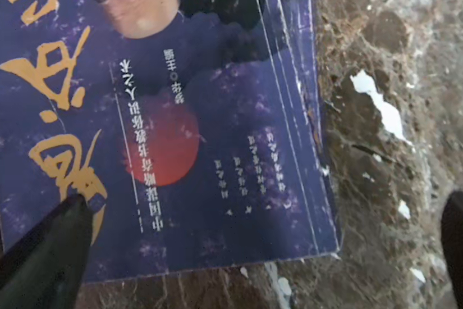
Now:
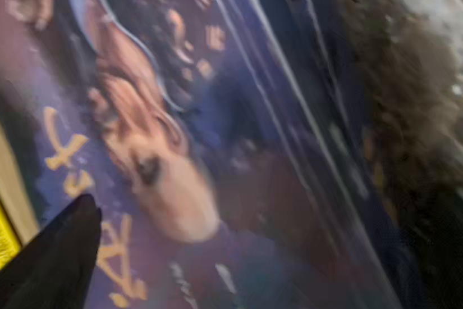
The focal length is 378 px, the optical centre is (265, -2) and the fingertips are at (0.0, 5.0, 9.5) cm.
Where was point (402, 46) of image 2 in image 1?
out of view
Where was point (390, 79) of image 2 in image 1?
[334, 2]
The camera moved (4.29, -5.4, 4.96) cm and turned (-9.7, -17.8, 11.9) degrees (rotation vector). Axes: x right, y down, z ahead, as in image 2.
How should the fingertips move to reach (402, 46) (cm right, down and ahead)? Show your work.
Same point in image 1: out of view, so can't triangulate
Estimated depth ≈ 8.8 cm
Right of the camera = (x - centre x) × depth / focal length = (402 - 265) × 8.8 / 378 = 3.2 cm
Down from the camera = (y - centre y) × depth / focal length = (46 - (-2)) × 8.8 / 378 = 1.1 cm
Offset = (right, down, depth) - fingertips = (3.2, 1.1, 8.8) - (0.0, 5.0, 9.5) = (3.2, -3.9, -0.7) cm
Would closing now pinch that exact spot? no
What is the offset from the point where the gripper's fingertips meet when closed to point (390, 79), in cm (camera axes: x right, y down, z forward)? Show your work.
Same point in image 1: (334, 2)
Lens distortion: small
Corrected for the turn = (334, 2) rotated by (9.7, 17.8, -11.9) degrees = (461, -96)
Shift in y = -96 - 79 = -175 px
Pixels from centre = -96 - (-2) = -94 px
Depth = (focal length × move down - pixels from centre × move ahead) / shift = (378 × (-5.4) - (-94) × 4.96) / (-175) = (-2041.2 - (-466.24)) / (-175) = -1574.96 / (-175) = 9.0 cm
Right of the camera = (x - centre x) × depth / focal length = (390 - 265) × 9.0 / 378 = 3.0 cm
Down from the camera = (y - centre y) × depth / focal length = (79 - (-2)) × 9.0 / 378 = 1.9 cm
Offset = (right, down, depth) - fingertips = (3.0, 1.9, 9.0) - (0.0, 5.0, 9.5) = (3.0, -3.1, -0.5) cm
Would closing now pinch that exact spot? no
